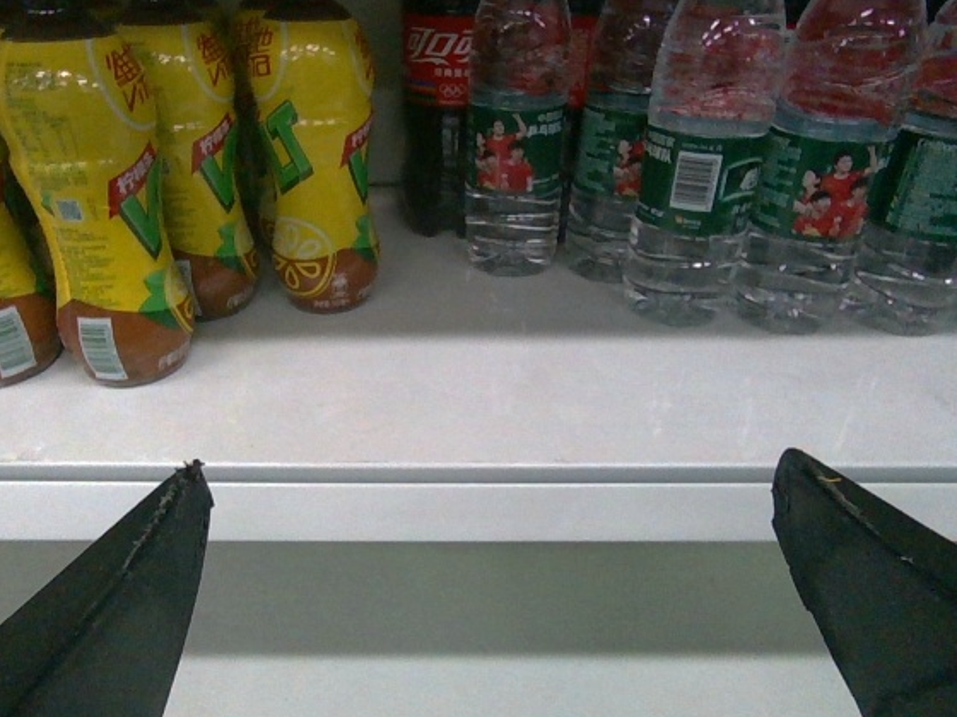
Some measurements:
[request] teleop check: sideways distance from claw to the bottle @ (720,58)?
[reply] right: 14.4 centimetres
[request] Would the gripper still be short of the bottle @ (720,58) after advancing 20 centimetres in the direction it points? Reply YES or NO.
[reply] YES
